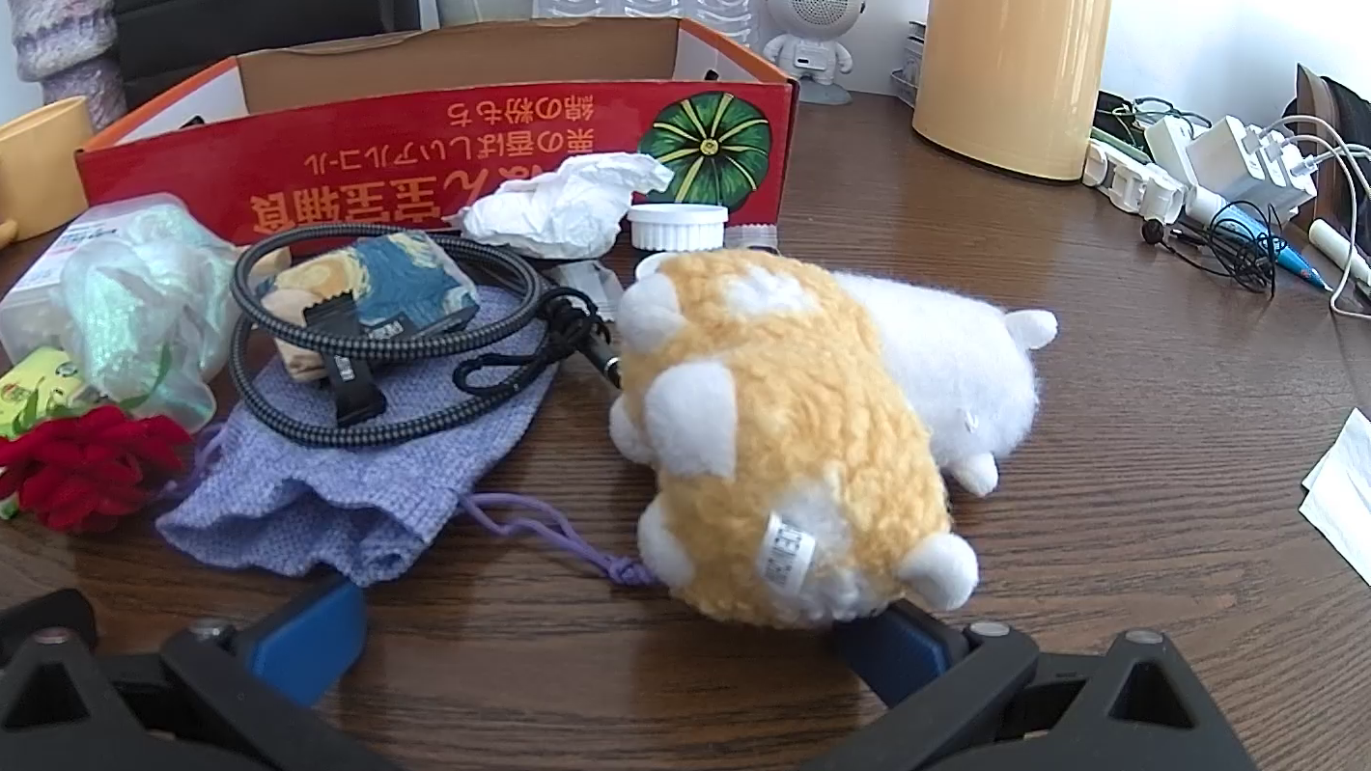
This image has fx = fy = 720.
Operator: Were the photo printed and hung upside down on a wall, which of the tissue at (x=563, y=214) or the plush toy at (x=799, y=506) would be seen nearer the floor?
A) the plush toy
B) the tissue
Robot: B
Operator: Horizontally speaking, is the plush toy between the tissue and the left edge of the image?
A) no
B) yes
Robot: A
Operator: If the arm slides the plush toy to the left in the image, does that move it away from or toward the tissue?
A) away from
B) toward
Robot: B
